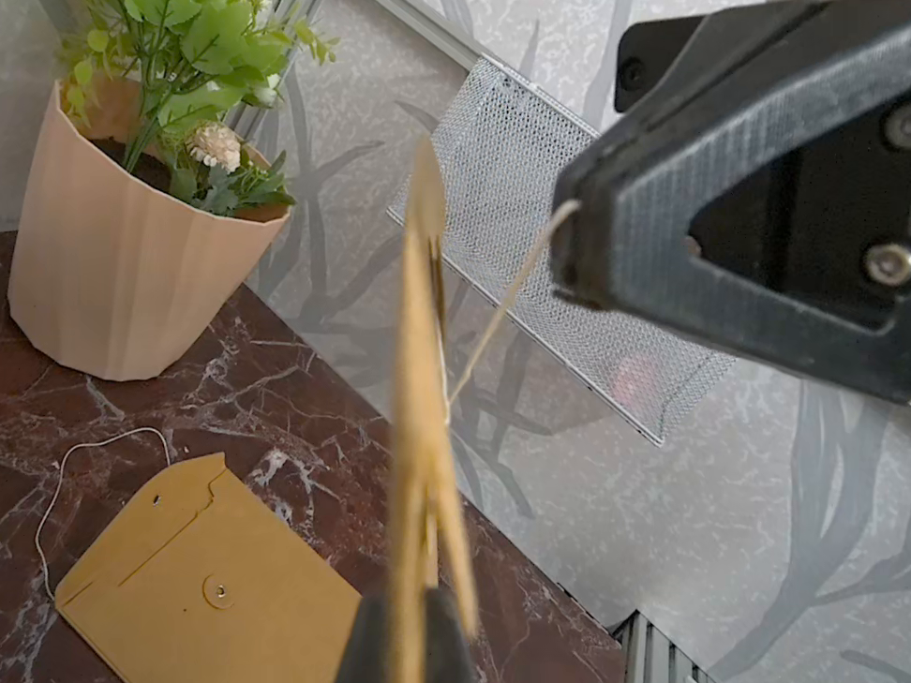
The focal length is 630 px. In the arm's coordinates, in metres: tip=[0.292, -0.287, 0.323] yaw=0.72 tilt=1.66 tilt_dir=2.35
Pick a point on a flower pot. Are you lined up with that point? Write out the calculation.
Flower pot: at (126, 280)
Spot straight below the gripper: (407, 621)
Error right in the picture ≈ -0.128 m
Error up in the picture ≈ 0.365 m
Picture right, in the arm's axes = (cos(yaw), sin(yaw)) = (cos(0.72), sin(0.72)) = (0.752, 0.659)
Picture up, in the arm's axes = (-sin(yaw), cos(yaw)) = (-0.659, 0.752)
Move = error right × picture right + error up × picture up = -0.128 × (0.752, 0.659) + 0.365 × (-0.659, 0.752) = (-0.337, 0.190) m
Goal = tip + move = (0.292, -0.287) + (-0.337, 0.190) = (-0.045, -0.097) m
Length of the move = √((-0.337)² + 0.190²) = 0.387 m
Lined up (within 0.02 m)? 0.387 ≥ 0.02, so no
